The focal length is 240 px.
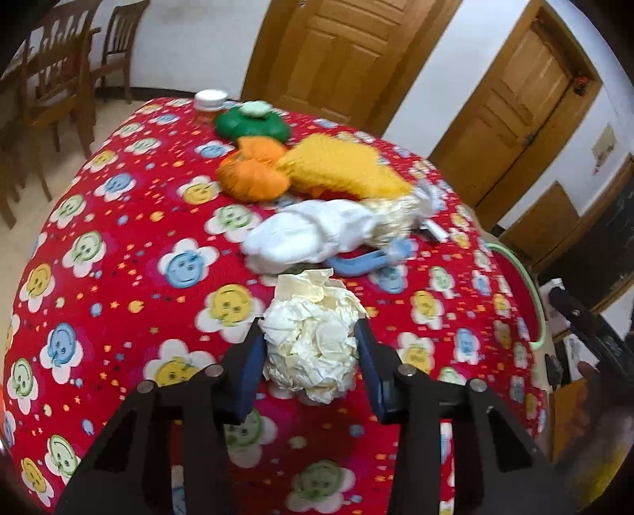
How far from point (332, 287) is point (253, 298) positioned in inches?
2.16

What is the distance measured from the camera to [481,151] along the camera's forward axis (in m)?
1.50

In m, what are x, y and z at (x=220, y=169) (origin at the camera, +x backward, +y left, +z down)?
(-0.183, 0.078, -0.078)

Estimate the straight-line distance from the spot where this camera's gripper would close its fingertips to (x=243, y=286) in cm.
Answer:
5.5

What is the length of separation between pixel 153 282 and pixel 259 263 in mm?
72

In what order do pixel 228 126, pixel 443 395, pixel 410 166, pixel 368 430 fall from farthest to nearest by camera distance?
pixel 410 166, pixel 228 126, pixel 368 430, pixel 443 395

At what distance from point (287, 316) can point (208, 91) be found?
29.9 centimetres

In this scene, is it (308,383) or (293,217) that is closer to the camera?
(308,383)

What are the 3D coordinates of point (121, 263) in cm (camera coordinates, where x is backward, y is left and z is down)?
(-12.7, 13.0, 0.1)

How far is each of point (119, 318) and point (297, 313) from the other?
0.361 ft

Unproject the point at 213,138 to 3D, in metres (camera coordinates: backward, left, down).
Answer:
(-0.240, 0.118, -0.145)

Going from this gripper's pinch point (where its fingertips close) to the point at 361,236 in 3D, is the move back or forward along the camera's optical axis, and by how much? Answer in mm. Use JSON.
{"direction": "forward", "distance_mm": 24}

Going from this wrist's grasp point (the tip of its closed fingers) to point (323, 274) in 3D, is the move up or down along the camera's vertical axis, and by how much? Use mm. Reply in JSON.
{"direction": "up", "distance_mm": 28}

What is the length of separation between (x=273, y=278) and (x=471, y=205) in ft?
7.93

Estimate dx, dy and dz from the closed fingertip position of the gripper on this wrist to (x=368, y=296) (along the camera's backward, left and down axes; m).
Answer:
(-0.052, -0.041, -0.009)

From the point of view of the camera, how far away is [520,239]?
178.7 centimetres

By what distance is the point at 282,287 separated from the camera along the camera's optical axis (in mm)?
124

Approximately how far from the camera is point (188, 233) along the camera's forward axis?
0.525 feet

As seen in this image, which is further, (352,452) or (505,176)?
(505,176)

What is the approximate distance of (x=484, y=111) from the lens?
4.020ft

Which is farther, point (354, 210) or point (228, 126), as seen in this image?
point (228, 126)

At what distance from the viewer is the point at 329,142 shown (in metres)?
0.22

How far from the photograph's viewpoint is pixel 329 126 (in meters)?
0.36

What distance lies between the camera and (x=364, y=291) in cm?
18.4

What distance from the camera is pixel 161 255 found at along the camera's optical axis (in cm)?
14.3

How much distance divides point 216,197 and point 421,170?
0.37 metres

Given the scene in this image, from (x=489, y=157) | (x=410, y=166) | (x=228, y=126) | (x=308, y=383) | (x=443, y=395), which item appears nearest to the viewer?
(x=443, y=395)
